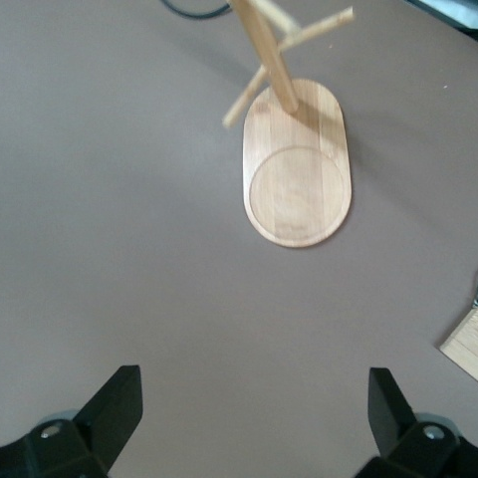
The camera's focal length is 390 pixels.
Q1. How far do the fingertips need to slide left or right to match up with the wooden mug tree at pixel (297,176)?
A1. right by 3.3 cm

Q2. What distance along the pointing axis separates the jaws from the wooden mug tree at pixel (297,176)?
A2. 33.7 cm

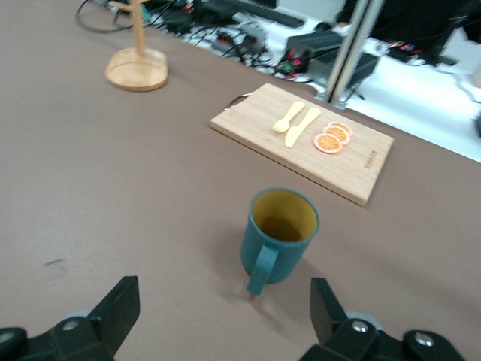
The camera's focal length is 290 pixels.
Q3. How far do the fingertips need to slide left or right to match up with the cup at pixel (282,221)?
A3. right by 6.3 cm

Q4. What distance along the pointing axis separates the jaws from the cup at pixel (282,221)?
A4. 22.0 cm

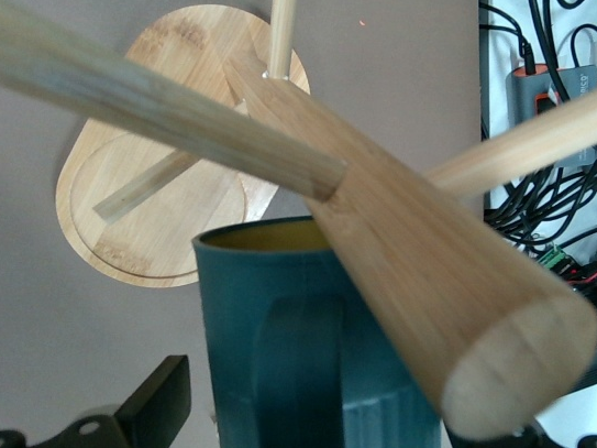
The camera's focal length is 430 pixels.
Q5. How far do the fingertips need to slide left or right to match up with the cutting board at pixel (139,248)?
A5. left by 14.4 cm

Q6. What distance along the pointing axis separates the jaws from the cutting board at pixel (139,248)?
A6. 16.1 cm

